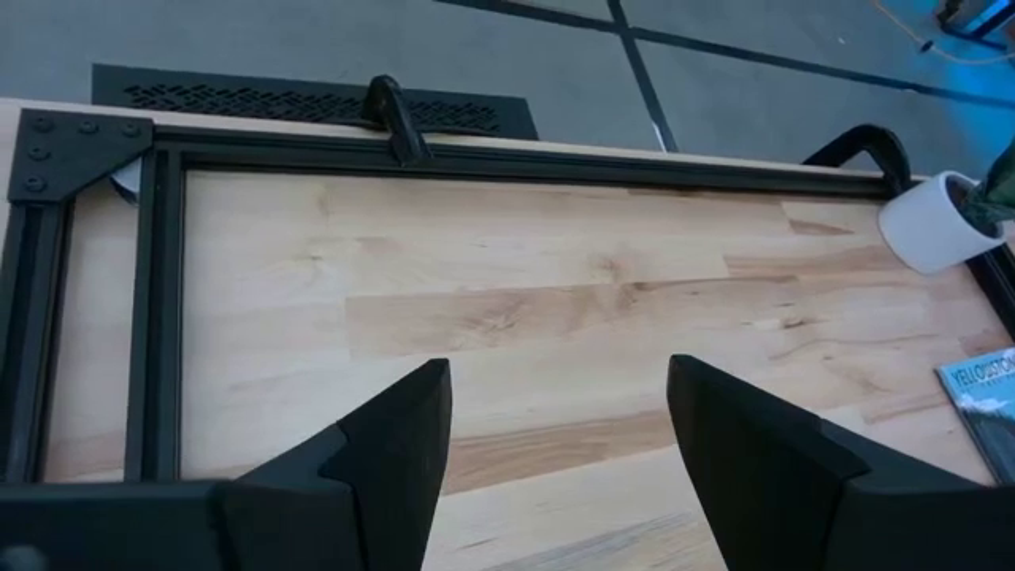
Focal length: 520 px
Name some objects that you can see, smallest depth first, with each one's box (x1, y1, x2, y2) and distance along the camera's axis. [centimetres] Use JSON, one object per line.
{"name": "black metal frame", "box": [0, 111, 1015, 482], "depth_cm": 27.1}
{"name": "white plant pot", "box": [879, 171, 1004, 274], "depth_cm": 57.2}
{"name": "black perforated metal tray", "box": [92, 65, 538, 140], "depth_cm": 61.9}

